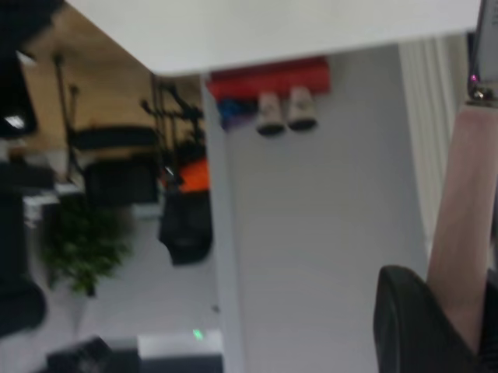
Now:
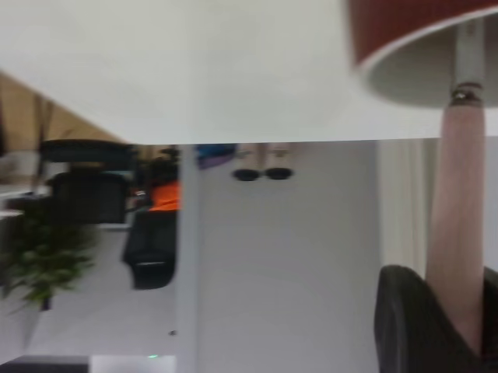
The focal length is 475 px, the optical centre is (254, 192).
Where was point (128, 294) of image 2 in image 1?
[168, 274]
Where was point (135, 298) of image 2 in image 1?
[175, 277]
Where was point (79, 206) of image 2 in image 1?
[112, 190]
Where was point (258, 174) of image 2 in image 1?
[283, 127]
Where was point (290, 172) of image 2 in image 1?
[314, 122]
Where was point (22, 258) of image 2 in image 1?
[63, 251]
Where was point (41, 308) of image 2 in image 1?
[86, 297]
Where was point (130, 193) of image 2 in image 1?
[159, 174]
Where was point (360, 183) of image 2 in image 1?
[386, 126]
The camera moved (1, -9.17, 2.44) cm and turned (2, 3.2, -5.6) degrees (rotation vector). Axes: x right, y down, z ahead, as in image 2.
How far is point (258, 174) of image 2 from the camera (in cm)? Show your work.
In image 1: (283, 127)
Lens distortion: small
With the camera's turn undone = (283, 127) rotated by (-2, -3.2, 5.6) degrees = (262, 146)
Shift in y = 146 - 174 = -28 px
Pixels from centre = 146 - 192 = -46 px
Depth = (focal length * move down - pixels from centre * move ahead) / shift = (475 * (-9.17) - (-46) * 2.44) / (-28) = (-4355.75 - (-112.24)) / (-28) = -4243.51 / (-28) = 151.6 cm
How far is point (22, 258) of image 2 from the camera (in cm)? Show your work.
In image 1: (63, 251)
Lens distortion: small
With the camera's turn undone = (63, 251) rotated by (-2, -3.2, 5.6) degrees = (25, 249)
Shift in y = 249 - 258 = -9 px, too small to triangulate
Depth by eye: about 492.8 cm
